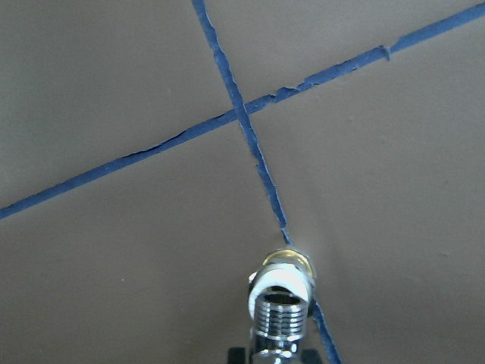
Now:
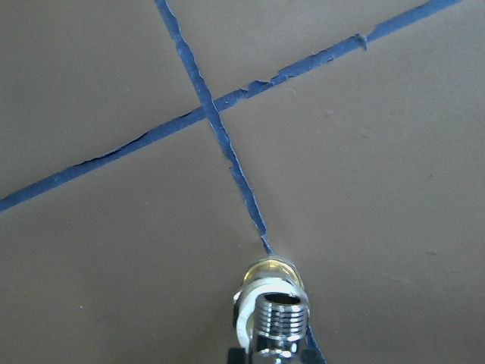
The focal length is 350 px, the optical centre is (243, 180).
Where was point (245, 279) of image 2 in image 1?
[263, 264]
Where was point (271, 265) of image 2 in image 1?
[288, 255]
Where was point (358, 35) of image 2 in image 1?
[381, 46]
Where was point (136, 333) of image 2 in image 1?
[167, 306]
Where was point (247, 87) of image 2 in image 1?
[275, 93]
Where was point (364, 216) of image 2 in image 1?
[379, 216]
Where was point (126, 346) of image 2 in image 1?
[159, 317]
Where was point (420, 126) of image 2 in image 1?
[438, 134]
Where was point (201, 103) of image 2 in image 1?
[233, 106]
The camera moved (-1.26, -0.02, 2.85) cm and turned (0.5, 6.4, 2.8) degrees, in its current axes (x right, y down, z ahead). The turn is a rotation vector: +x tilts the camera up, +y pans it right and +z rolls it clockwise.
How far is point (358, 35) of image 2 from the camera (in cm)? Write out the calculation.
Same point in image 1: (381, 46)
Lens distortion: small
With the camera's turn undone = (381, 46) rotated by (-0.5, -6.4, -2.8) degrees = (331, 49)
Parallax in x = 331 − 358 = -27 px
Pixels from centre = 331 − 243 = 88 px
Depth = (focal length × move right − pixels from centre × move ahead) / parallax = (350 × (-1.26) − 88 × 2.85) / (-27) = (-441 − 250.8) / (-27) = -691.8 / (-27) = 25.6 cm
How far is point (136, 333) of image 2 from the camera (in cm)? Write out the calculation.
Same point in image 1: (167, 306)
Lens distortion: small
With the camera's turn undone = (167, 306) rotated by (-0.5, -6.4, -2.8) degrees = (131, 318)
Parallax in y = 318 − 333 = -15 px
Pixels from centre = 318 − 180 = 138 px
Depth = (focal length × move down − pixels from centre × move ahead) / parallax = (350 × (-0.02) − 138 × 2.85) / (-15) = (-7 − 393.3) / (-15) = -400.3 / (-15) = 26.7 cm
